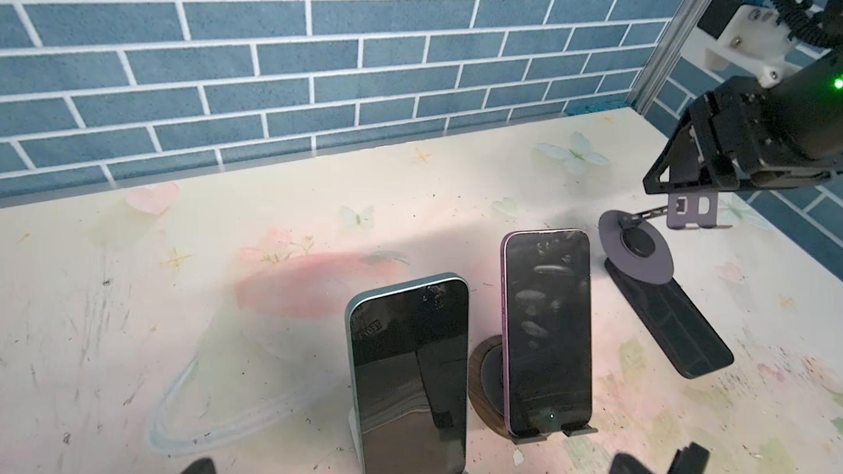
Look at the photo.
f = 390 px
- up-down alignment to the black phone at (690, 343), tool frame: Down 8 in.
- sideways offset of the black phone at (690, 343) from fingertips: Right 12 in.
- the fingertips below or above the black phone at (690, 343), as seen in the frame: Below.
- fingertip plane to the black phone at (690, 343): 10 in.
